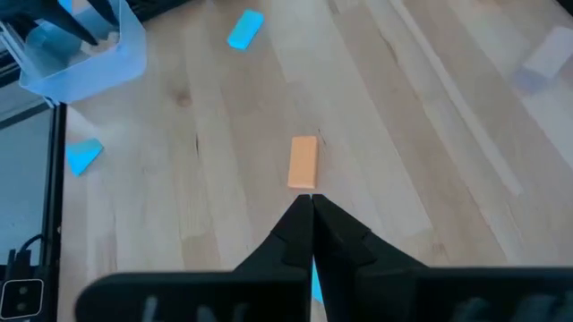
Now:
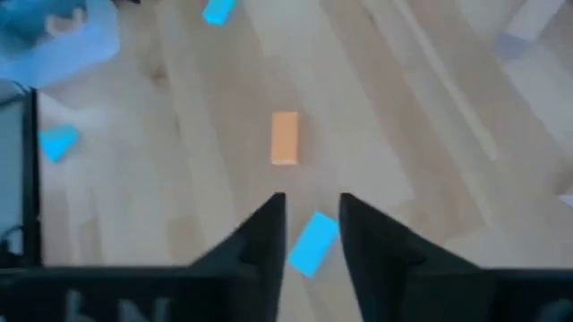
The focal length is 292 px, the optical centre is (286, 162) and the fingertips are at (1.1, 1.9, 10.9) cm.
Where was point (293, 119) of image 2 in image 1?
[312, 143]
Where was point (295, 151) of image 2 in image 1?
[313, 176]
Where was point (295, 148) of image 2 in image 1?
[313, 172]
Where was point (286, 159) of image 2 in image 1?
[304, 183]
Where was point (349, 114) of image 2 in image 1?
[367, 141]
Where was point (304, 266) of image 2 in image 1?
[316, 293]
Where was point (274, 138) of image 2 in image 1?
[292, 162]
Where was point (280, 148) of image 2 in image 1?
[298, 171]
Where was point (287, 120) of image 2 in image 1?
[306, 144]
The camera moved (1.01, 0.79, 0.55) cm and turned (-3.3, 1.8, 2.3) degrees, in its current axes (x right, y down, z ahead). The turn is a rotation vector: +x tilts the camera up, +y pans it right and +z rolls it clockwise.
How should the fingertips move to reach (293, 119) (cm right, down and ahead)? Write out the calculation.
Match in image 1: (312, 143)
Lens distortion: small
Corrected for the turn = (312, 143) rotated by (3.3, -1.8, -2.3) degrees = (302, 125)
Parallax in x = 302 - 293 = 9 px, too small to triangulate
Depth: about 34.5 cm
Right of the camera = (x - centre x) * depth / focal length = (293 - 286) * 34.5 / 292 = 0.8 cm
Down from the camera = (y - centre y) * depth / focal length = (119 - 162) * 34.5 / 292 = -5.1 cm
From the fingertips = (right, down, depth) - fingertips = (0.8, -5.1, 34.5) - (1.1, 1.9, 10.9) = (-0.3, -7.0, 23.6) cm
If I closed now, would that point be between the fingertips? no
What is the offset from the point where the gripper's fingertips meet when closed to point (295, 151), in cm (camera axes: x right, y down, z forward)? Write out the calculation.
Match in image 1: (313, 176)
Lens distortion: small
Corrected for the turn = (313, 176) rotated by (3.3, -1.8, -2.3) degrees = (304, 158)
Parallax in x = 304 - 295 = 9 px, too small to triangulate
Depth: about 33.5 cm
Right of the camera = (x - centre x) * depth / focal length = (295 - 286) * 33.5 / 292 = 1.0 cm
Down from the camera = (y - centre y) * depth / focal length = (151 - 162) * 33.5 / 292 = -1.3 cm
From the fingertips = (right, down, depth) - fingertips = (1.0, -1.3, 33.5) - (1.1, 1.9, 10.9) = (-0.1, -3.2, 22.6) cm
If I closed now, would that point be between the fingertips? no
